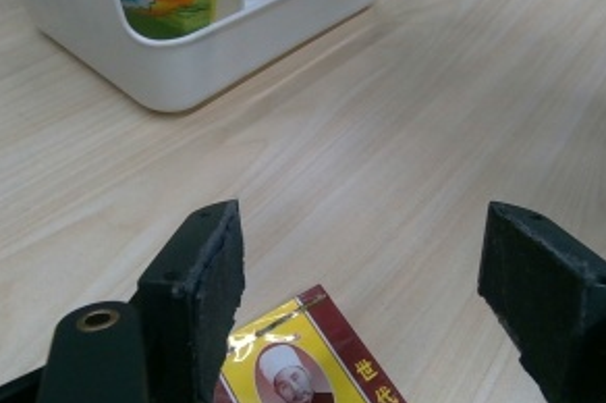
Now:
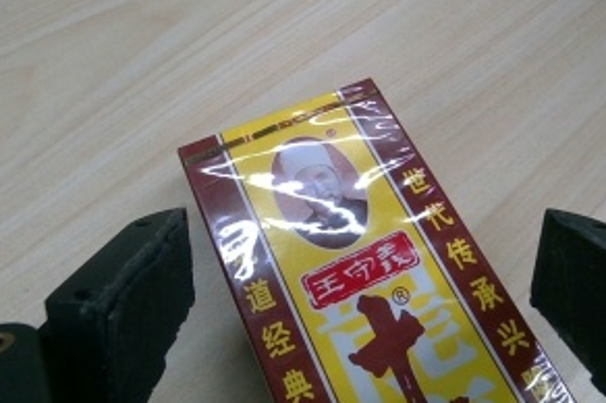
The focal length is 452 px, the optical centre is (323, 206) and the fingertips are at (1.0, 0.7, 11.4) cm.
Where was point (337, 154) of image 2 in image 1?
[303, 354]
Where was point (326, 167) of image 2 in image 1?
[297, 367]
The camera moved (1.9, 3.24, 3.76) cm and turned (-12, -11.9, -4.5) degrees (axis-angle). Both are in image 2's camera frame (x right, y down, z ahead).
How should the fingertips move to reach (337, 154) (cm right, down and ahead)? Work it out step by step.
Match in image 1: (303, 354)
Lens distortion: small
Corrected for the turn = (303, 354) rotated by (12, 11.9, 4.5) degrees = (389, 257)
Disparity in y = 257 - 154 = 103 px
Pixels from centre = 257 - 206 = 51 px
Depth = (focal length * move down - pixels from centre * move ahead) / disparity = (452 * 3.24 - 51 * 3.76) / 103 = (1464.48 - 191.76) / 103 = 1272.72 / 103 = 12.4 cm
Right of the camera = (x - centre x) * depth / focal length = (337 - 323) * 12.4 / 452 = 0.4 cm
Down from the camera = (y - centre y) * depth / focal length = (154 - 206) * 12.4 / 452 = -1.4 cm
From the fingertips = (right, down, depth) - fingertips = (0.4, -1.4, 12.4) - (1.0, 0.7, 11.4) = (-0.6, -2.1, 1.0) cm
Is that point where the fingertips would close? no
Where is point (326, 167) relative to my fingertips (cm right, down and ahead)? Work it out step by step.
Match in image 1: (297, 367)
Lens distortion: small
Corrected for the turn = (297, 367) rotated by (12, 11.9, 4.5) degrees = (382, 268)
Disparity in y = 268 - 167 = 101 px
Pixels from centre = 268 - 206 = 62 px
Depth = (focal length * move down - pixels from centre * move ahead) / disparity = (452 * 3.24 - 62 * 3.76) / 101 = (1464.48 - 233.12) / 101 = 1231.36 / 101 = 12.2 cm
Right of the camera = (x - centre x) * depth / focal length = (326 - 323) * 12.2 / 452 = 0.1 cm
Down from the camera = (y - centre y) * depth / focal length = (167 - 206) * 12.2 / 452 = -1.1 cm
From the fingertips = (right, down, depth) - fingertips = (0.1, -1.1, 12.2) - (1.0, 0.7, 11.4) = (-0.9, -1.8, 0.8) cm
Is that point where the fingertips would close? maybe
